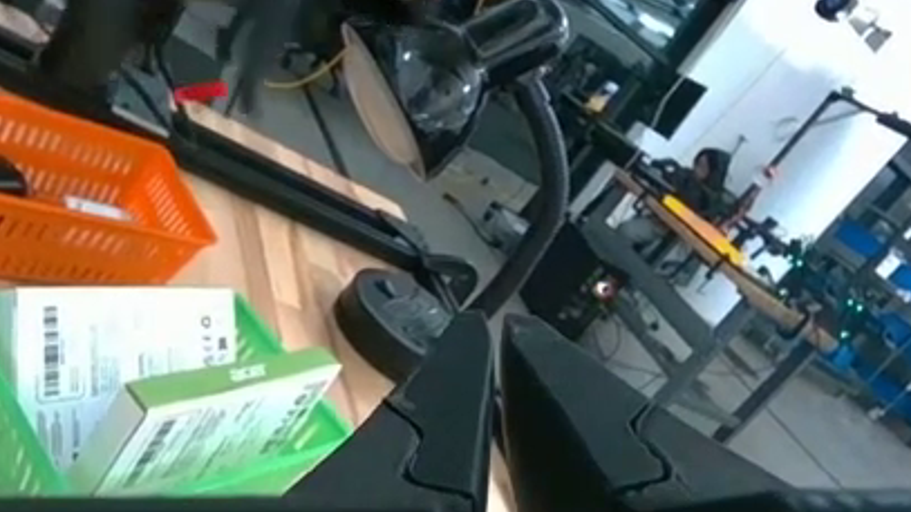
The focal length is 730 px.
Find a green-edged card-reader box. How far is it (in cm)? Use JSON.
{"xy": [191, 421], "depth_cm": 27.6}
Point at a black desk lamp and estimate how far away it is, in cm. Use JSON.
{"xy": [426, 72], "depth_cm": 51.1}
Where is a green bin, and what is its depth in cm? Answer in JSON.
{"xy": [7, 463], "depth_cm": 26.3}
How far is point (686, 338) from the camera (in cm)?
334.5
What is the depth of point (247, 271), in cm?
55.8
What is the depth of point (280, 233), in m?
0.650
